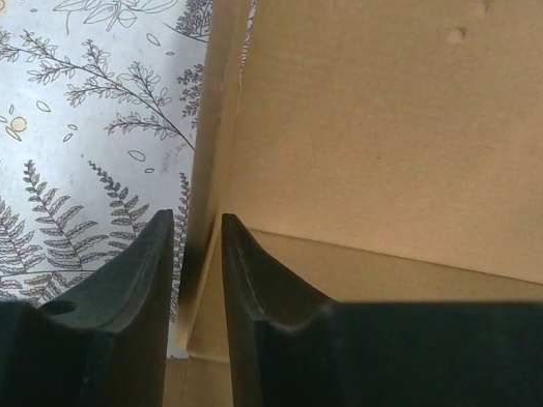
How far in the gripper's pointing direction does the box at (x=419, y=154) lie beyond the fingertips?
roughly 23 millimetres

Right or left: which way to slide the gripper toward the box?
right

